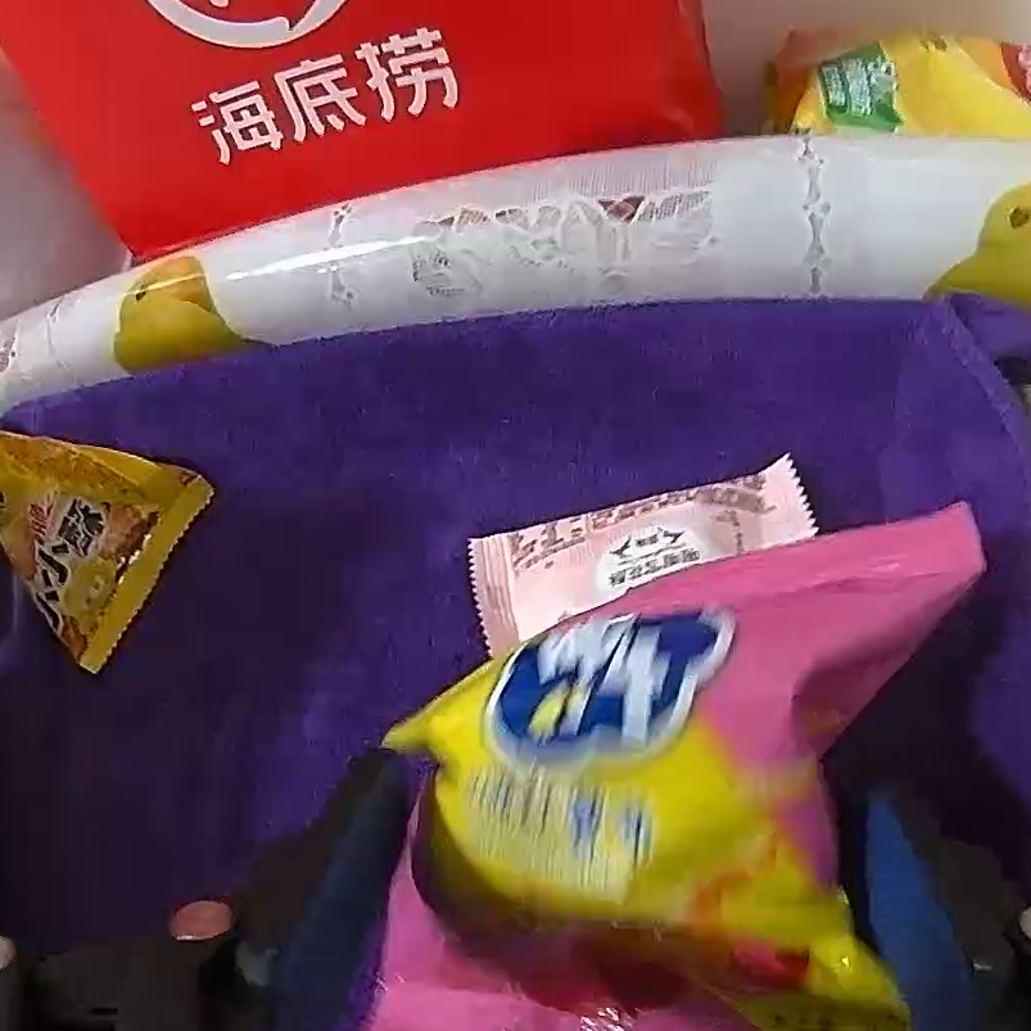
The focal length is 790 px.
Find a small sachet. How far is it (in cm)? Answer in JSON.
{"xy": [651, 550], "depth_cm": 16.7}
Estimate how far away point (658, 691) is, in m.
0.09
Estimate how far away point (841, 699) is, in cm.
9.4
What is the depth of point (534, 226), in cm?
18.2
